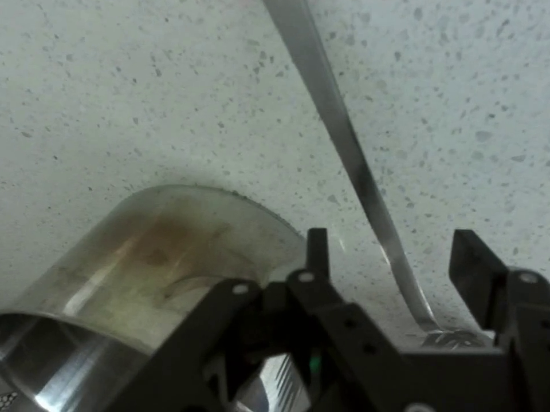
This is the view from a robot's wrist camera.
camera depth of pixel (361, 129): 18.3 centimetres
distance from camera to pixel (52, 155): 28.2 centimetres
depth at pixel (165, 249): 19.4 centimetres
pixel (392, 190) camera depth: 19.7 centimetres
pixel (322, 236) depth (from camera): 15.4 centimetres
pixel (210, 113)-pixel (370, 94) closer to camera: pixel (370, 94)
